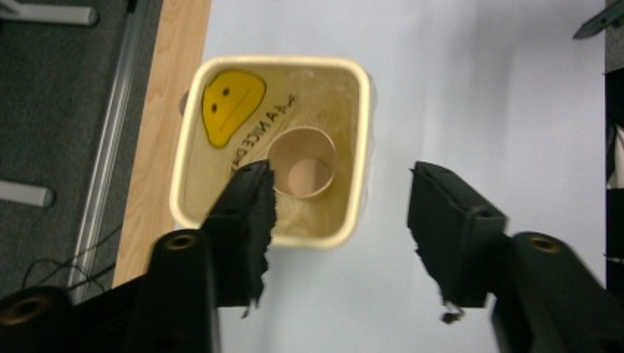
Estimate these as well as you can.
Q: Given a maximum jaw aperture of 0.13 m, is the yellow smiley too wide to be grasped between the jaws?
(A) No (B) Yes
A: A
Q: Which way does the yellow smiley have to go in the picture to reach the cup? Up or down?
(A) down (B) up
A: A
